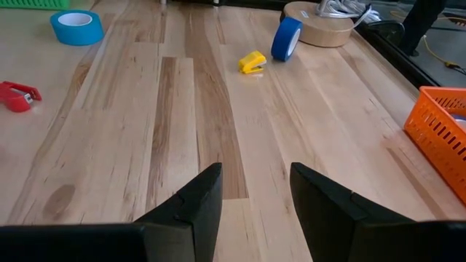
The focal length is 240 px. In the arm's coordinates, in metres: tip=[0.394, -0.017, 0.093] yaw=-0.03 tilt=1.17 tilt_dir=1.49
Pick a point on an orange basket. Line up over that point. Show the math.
Orange basket: pixel (432, 128)
Where the gripper would land: (237, 251)
Offset right in the picture: about 0.221 m
Offset up in the picture: about 0.129 m
Picture right, in the arm's axes = (cos(yaw), sin(yaw)) = (cos(-0.03), sin(-0.03)) = (1.000, -0.030)
Picture up, in the arm's axes = (-sin(yaw), cos(yaw)) = (0.030, 1.000)
Move = offset right * picture right + offset up * picture up = 0.221 * (1.000, -0.030) + 0.129 * (0.030, 1.000) = (0.225, 0.122) m
New position = tip + move = (0.394, -0.017) + (0.225, 0.122) = (0.619, 0.105) m
Distance to move = sqrt(0.225^2 + 0.122^2) = 0.256 m
Lined up to begin with (within 0.02 m)? 0.256 >= 0.02, so no
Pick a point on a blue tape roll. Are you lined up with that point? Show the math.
Blue tape roll: pixel (76, 25)
Where the gripper would land: (237, 251)
Offset right in the picture: about -0.227 m
Offset up in the picture: about 0.264 m
Picture right, in the arm's axes = (cos(yaw), sin(yaw)) = (cos(-0.03), sin(-0.03)) = (1.000, -0.030)
Picture up, in the arm's axes = (-sin(yaw), cos(yaw)) = (0.030, 1.000)
Move = offset right * picture right + offset up * picture up = -0.227 * (1.000, -0.030) + 0.264 * (0.030, 1.000) = (-0.219, 0.271) m
New position = tip + move = (0.394, -0.017) + (-0.219, 0.271) = (0.175, 0.254) m
Distance to move = sqrt((-0.219)^2 + 0.271^2) = 0.348 m
Lined up (within 0.02 m)? 0.348 >= 0.02, so no
